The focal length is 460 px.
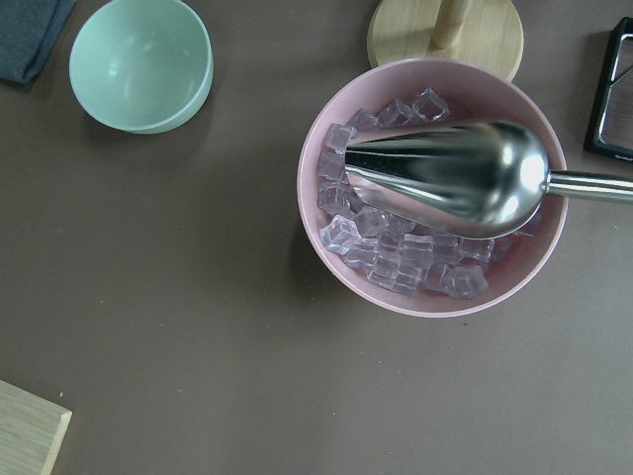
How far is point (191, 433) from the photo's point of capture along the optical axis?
42.4 cm

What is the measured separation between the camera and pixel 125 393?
17.08 inches

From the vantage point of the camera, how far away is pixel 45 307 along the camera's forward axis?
1.482ft

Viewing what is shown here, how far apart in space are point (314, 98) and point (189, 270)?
0.211m

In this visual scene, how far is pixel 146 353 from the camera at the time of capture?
437 millimetres

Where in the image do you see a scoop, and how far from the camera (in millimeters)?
[436, 188], 337 millimeters

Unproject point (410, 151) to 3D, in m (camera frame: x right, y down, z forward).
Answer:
(0.070, -0.063, 0.343)

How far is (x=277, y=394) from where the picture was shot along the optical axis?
16.65 inches

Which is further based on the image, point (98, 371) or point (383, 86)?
point (98, 371)

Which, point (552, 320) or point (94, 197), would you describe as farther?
point (94, 197)

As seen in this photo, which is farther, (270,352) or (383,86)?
(270,352)

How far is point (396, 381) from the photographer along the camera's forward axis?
41.6cm

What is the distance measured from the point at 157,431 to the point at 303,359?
0.152 m

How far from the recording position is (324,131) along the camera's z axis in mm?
373

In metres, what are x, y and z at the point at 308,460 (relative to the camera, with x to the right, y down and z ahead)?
(-0.009, 0.203, 0.413)

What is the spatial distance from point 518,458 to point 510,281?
6.92 inches

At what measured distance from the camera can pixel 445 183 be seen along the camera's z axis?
0.334 metres

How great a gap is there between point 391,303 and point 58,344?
33.0 centimetres
